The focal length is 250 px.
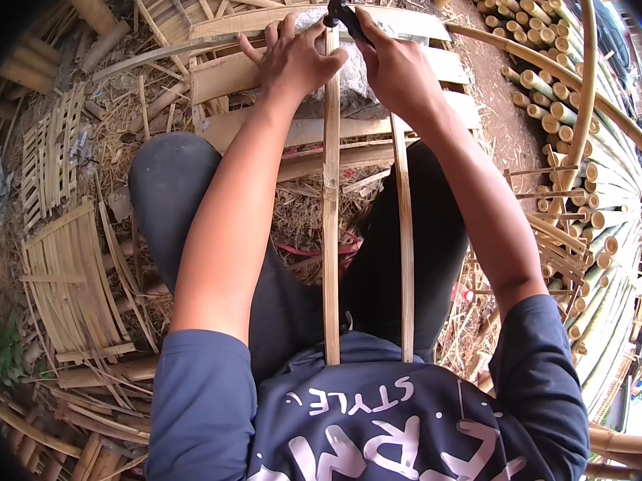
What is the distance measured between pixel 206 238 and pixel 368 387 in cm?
24.9

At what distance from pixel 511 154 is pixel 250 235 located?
52.53 inches

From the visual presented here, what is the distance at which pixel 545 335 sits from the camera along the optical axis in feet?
0.497

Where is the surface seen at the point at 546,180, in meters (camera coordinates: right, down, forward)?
(1.303, -0.369, 0.956)

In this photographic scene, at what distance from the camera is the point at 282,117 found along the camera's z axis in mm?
242

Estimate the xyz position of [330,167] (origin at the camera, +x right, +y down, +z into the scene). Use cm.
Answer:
(1.1, -8.9, 29.0)

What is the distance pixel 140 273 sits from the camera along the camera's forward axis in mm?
592

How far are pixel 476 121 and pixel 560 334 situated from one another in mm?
482

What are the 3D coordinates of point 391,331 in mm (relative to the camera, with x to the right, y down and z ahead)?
(114, 148, 373)

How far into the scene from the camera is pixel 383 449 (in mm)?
151

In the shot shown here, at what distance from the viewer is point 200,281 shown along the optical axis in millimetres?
193

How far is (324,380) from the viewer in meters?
0.275

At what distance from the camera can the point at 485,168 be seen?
8.28 inches

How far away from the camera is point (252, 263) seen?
0.239 m

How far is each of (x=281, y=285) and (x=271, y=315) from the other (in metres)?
0.049

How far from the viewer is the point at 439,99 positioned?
20.6 cm

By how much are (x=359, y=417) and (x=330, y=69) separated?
0.415 m

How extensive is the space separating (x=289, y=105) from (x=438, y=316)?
1.220 ft
